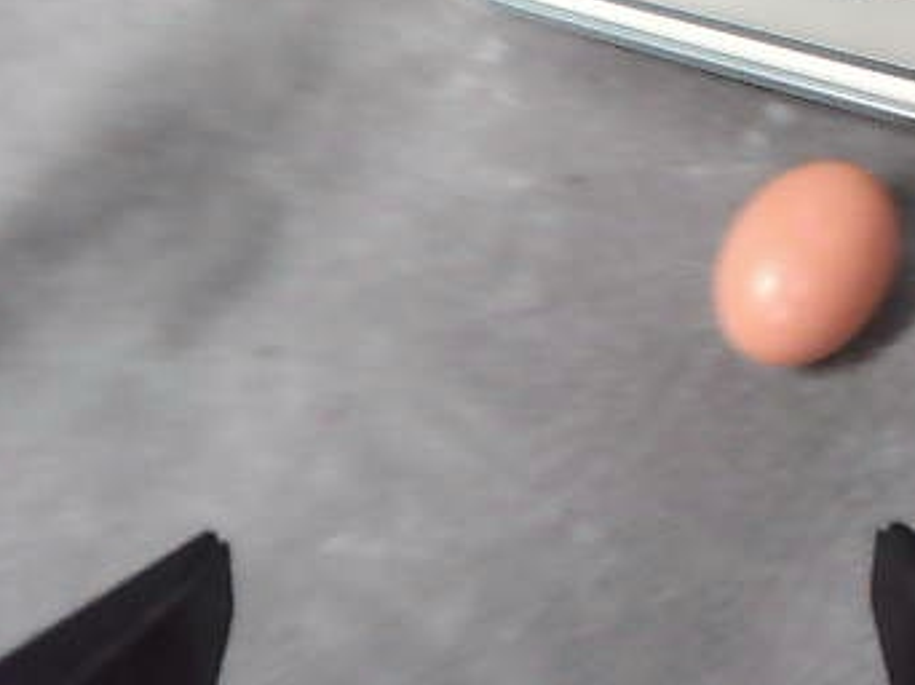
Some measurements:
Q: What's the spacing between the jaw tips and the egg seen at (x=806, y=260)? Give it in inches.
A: 7.9 inches in a straight line.
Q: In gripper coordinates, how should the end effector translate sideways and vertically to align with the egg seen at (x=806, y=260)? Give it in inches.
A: The gripper should go 2.6 inches right and 1.4 inches down.
